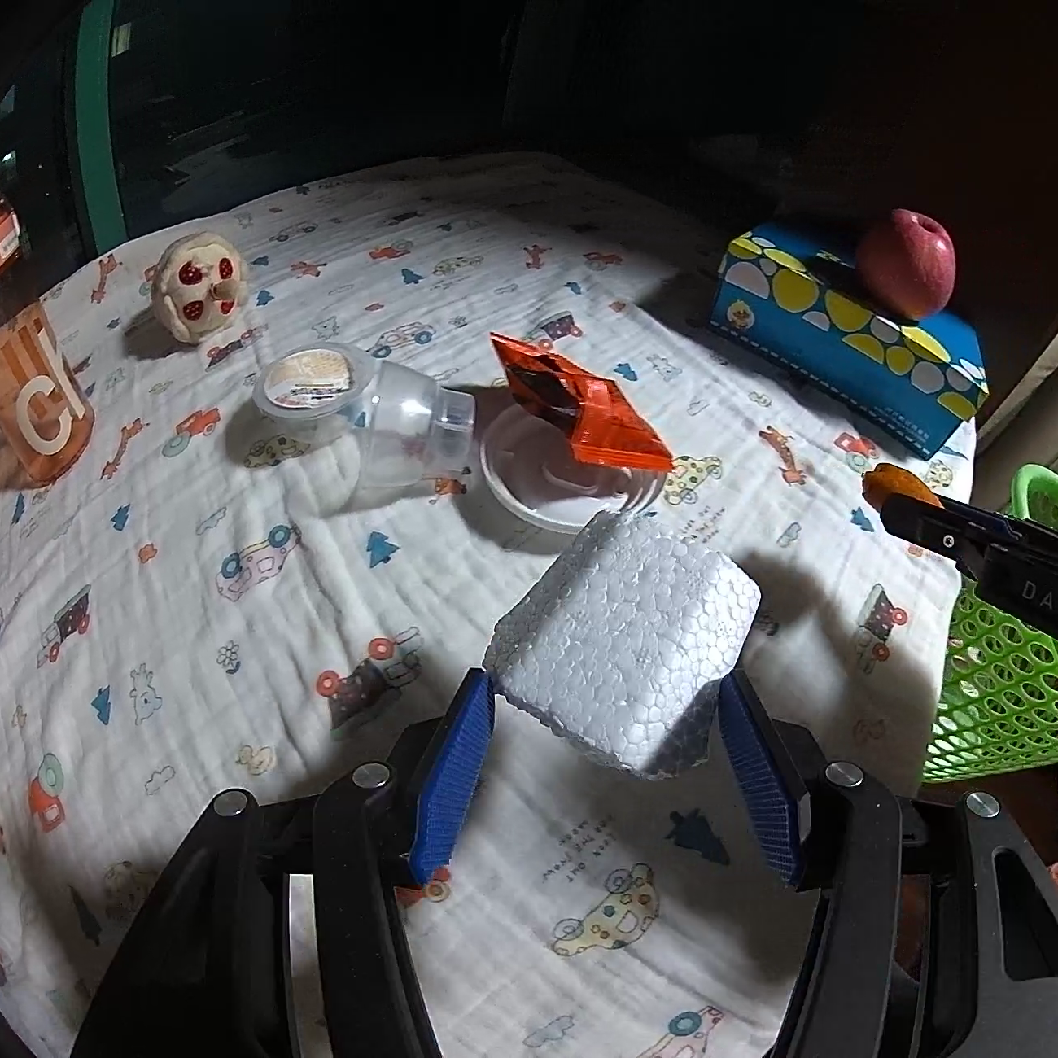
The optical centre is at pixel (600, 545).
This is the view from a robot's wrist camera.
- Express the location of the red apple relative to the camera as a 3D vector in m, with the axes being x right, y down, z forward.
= (0.205, -0.206, 0.249)
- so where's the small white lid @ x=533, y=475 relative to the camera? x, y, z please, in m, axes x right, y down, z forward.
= (-0.035, -0.040, 0.253)
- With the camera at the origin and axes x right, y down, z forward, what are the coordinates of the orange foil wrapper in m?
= (-0.010, -0.066, 0.211)
